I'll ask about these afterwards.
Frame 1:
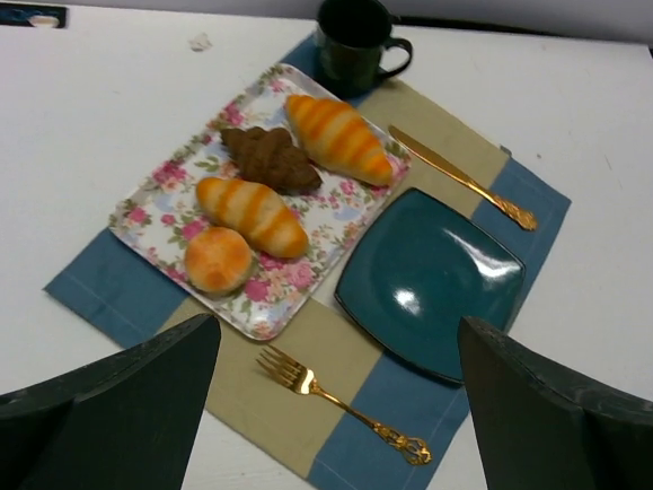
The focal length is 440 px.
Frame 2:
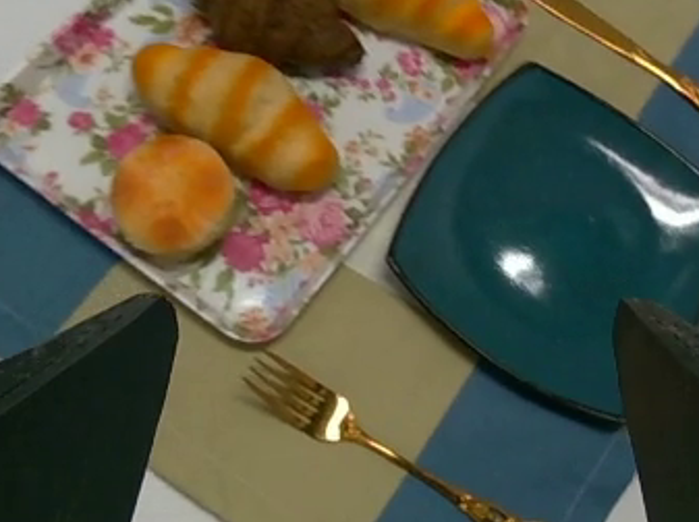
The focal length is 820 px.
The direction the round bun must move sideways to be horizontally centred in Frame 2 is right.
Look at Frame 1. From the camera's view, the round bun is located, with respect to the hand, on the left.
